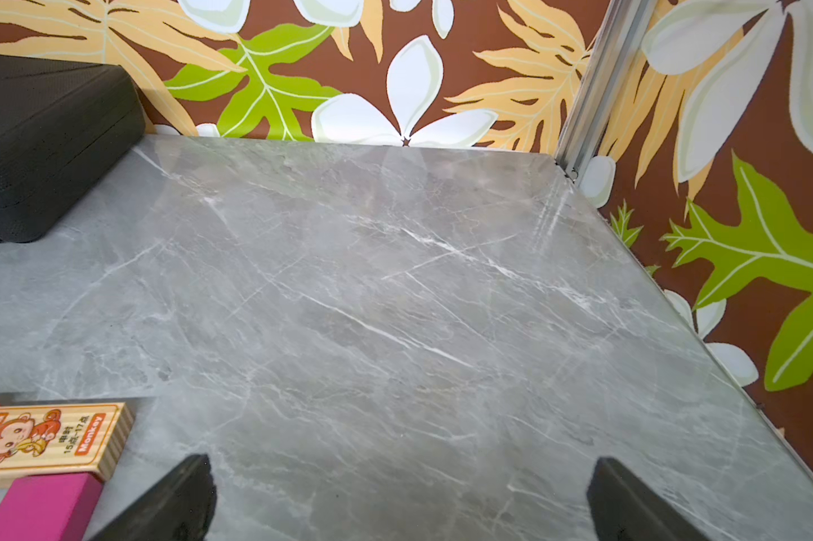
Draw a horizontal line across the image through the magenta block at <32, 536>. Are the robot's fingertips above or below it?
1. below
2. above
2
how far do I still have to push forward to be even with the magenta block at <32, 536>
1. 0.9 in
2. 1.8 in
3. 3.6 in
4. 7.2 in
1
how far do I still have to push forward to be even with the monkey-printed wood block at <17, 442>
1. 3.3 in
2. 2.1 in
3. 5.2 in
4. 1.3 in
2
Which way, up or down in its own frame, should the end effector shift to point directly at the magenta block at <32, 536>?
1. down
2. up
1
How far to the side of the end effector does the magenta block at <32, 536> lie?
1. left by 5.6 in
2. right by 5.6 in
1
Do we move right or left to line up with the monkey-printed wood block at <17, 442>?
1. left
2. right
1
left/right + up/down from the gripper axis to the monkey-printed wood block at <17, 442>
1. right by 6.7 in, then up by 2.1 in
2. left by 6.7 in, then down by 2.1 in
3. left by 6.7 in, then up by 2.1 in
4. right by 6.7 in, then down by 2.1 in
2
